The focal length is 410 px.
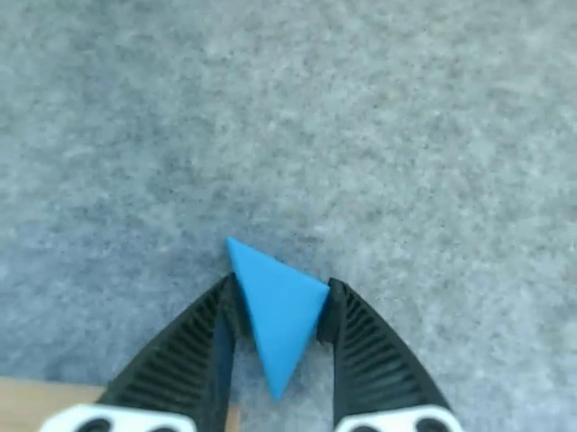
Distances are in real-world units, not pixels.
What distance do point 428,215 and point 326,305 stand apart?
0.147ft

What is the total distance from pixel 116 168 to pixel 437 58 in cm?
11.1

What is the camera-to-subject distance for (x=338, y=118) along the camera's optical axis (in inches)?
5.24

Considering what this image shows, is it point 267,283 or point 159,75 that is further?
point 159,75

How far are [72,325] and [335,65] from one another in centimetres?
11.5

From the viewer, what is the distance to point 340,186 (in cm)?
12.9

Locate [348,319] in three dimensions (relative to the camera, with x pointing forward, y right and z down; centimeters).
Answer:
(10.2, 1.2, 2.6)

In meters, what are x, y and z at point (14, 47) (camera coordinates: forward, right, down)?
(0.133, -0.093, -0.056)

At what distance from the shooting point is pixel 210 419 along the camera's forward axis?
0.078 m

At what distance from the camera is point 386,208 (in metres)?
0.128

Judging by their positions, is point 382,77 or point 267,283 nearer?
point 267,283

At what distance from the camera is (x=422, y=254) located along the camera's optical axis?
0.413 ft

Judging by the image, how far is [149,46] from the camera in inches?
5.33

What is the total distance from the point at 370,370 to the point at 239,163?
0.241 feet

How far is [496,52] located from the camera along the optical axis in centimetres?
14.0

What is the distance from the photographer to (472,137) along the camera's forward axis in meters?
0.133

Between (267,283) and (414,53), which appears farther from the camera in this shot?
(414,53)

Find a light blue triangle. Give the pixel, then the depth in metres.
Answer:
(277, 310), 0.109 metres
